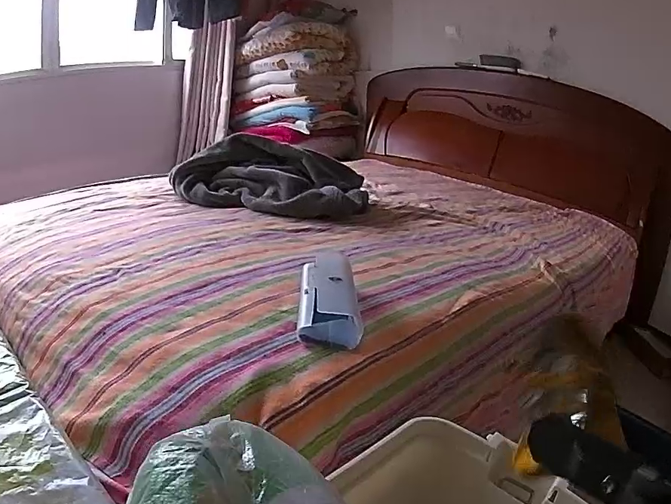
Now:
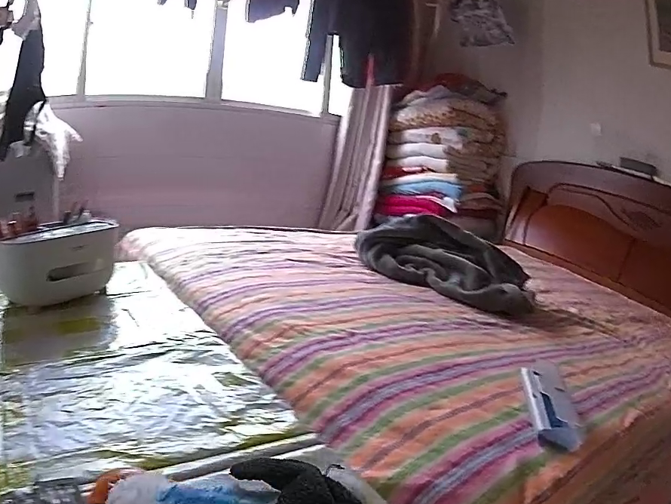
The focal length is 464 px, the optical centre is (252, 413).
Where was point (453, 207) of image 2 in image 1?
[306, 130]
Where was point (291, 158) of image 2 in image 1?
[137, 110]
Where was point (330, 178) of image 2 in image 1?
[180, 123]
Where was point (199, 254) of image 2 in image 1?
[11, 226]
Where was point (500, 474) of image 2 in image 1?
[227, 391]
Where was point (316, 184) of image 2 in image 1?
[167, 132]
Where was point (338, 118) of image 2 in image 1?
[182, 63]
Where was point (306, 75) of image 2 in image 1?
[139, 25]
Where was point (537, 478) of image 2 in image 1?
[286, 388]
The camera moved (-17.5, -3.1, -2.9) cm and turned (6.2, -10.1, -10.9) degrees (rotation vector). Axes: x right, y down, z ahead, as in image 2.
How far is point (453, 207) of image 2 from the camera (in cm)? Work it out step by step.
Match in image 1: (306, 130)
Lens distortion: too large to triangulate
Estimated depth ≈ 215.2 cm
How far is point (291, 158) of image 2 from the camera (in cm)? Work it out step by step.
Match in image 1: (137, 110)
Lens distortion: too large to triangulate
Estimated depth ≈ 257.3 cm
